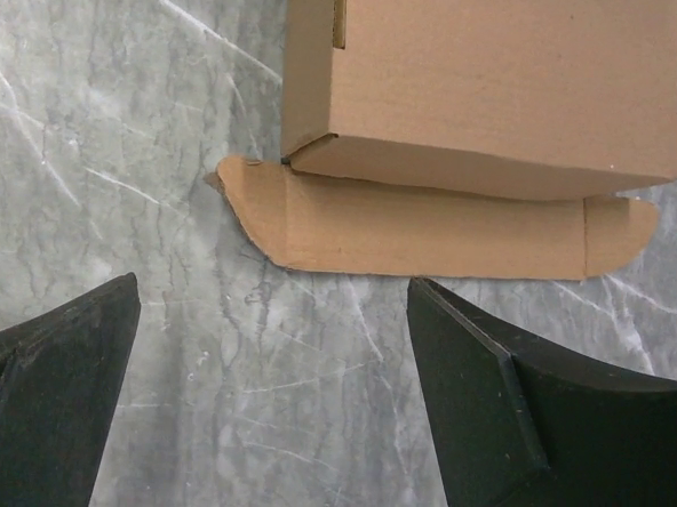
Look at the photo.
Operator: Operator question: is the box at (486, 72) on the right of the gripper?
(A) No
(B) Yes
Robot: (B) Yes
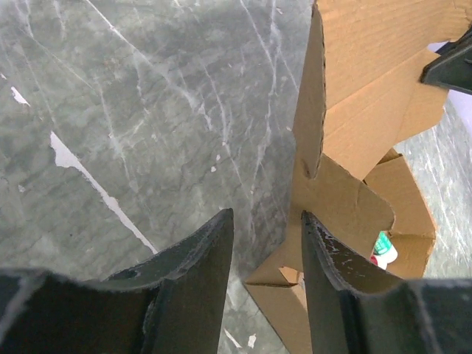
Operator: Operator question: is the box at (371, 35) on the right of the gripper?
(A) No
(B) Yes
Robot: (B) Yes
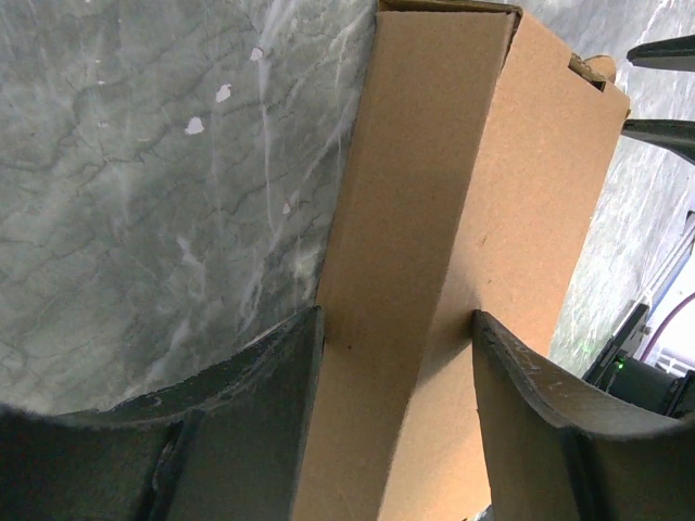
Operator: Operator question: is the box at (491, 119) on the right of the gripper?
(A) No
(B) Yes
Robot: (B) Yes
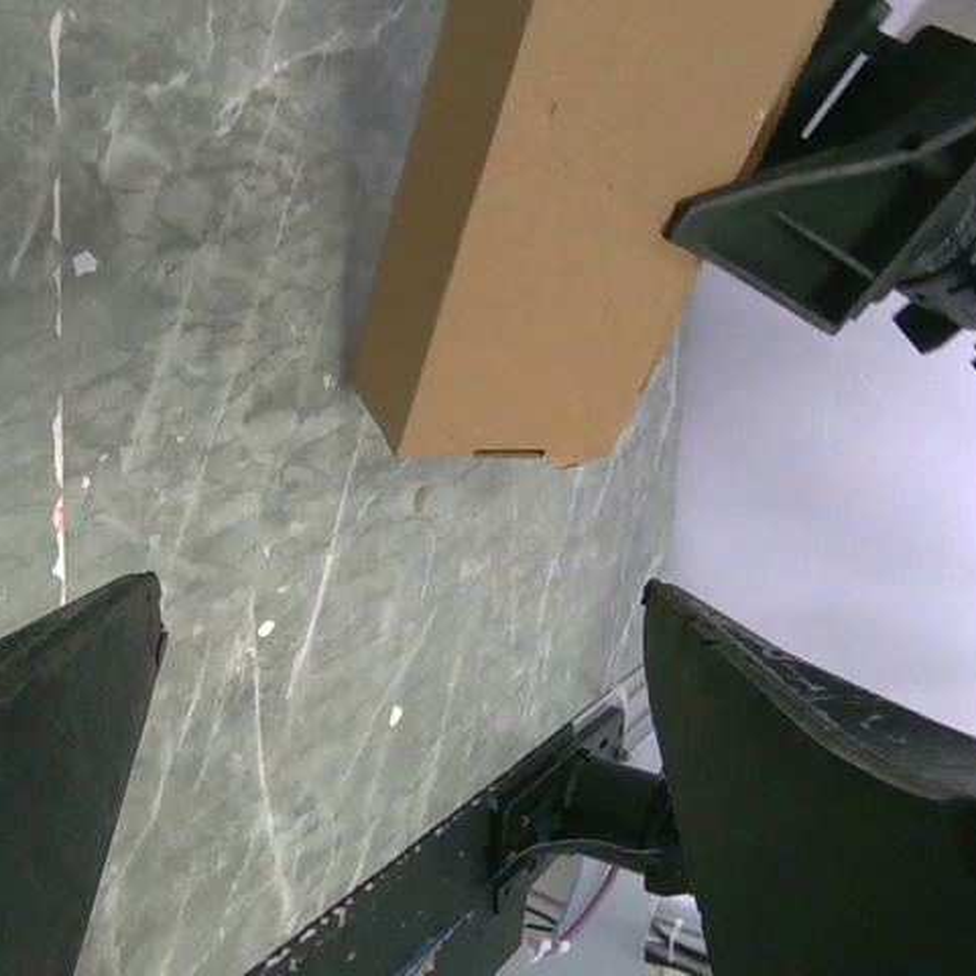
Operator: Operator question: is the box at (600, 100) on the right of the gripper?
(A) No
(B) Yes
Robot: (B) Yes
